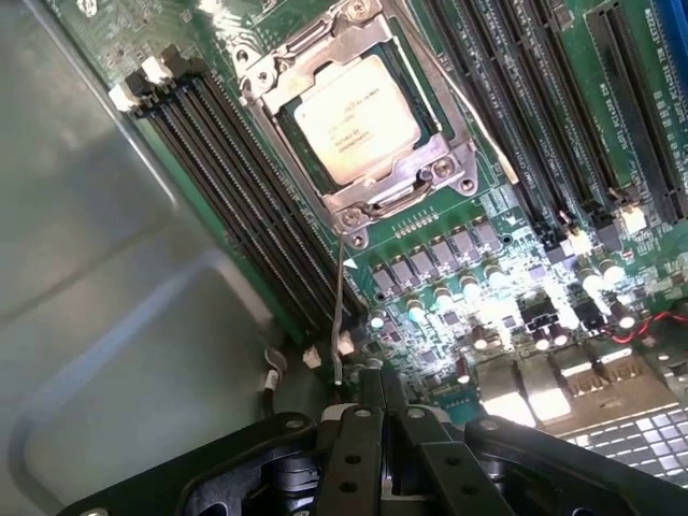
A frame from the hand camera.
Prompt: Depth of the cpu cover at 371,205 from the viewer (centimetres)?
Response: 19.1 cm

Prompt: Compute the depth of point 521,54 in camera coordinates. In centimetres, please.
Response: 15.7 cm

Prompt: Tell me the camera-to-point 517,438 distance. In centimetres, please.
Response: 9.6 cm

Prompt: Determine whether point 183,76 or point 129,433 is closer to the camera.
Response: point 129,433

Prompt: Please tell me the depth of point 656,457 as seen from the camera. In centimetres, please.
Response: 17.7 cm

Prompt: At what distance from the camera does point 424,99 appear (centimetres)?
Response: 16.3 cm

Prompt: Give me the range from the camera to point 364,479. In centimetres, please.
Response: 7.8 cm

